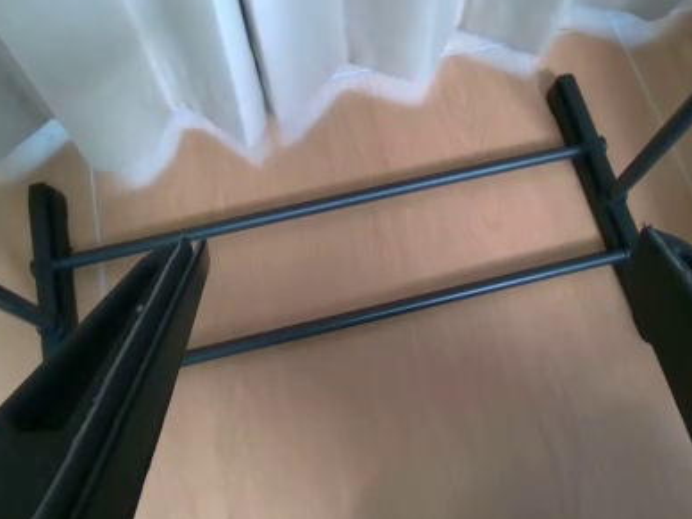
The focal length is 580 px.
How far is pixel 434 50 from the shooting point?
0.82 m

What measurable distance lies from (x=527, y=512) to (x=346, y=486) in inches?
8.52

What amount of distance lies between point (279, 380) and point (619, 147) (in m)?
0.60

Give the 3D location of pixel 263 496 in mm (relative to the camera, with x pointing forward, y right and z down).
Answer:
(690, -99, 284)

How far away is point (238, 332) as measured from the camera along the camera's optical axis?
0.77m

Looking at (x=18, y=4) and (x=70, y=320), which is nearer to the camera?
(x=18, y=4)

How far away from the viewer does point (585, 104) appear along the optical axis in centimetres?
84.6

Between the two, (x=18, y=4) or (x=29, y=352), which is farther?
(x=29, y=352)

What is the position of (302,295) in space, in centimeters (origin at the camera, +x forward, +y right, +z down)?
(78.4, -5.8, 4.8)

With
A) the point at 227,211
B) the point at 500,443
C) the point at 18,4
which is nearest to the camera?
the point at 18,4

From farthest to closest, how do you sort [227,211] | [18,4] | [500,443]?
1. [227,211]
2. [500,443]
3. [18,4]

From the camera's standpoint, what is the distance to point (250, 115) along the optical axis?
0.80 m

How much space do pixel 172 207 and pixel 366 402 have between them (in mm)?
388

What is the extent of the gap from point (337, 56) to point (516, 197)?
12.70 inches

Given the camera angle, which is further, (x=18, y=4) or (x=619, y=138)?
(x=619, y=138)

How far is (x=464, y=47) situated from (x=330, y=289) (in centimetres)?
44.1

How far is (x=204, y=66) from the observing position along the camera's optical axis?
71.8 cm

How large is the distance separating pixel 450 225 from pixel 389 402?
26.0 cm

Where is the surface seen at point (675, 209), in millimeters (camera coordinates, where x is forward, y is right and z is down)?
(813, 473, -72)

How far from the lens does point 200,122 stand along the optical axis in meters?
0.87

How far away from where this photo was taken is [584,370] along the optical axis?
731 millimetres

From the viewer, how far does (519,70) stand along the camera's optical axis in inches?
35.58

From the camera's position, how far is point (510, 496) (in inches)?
26.61
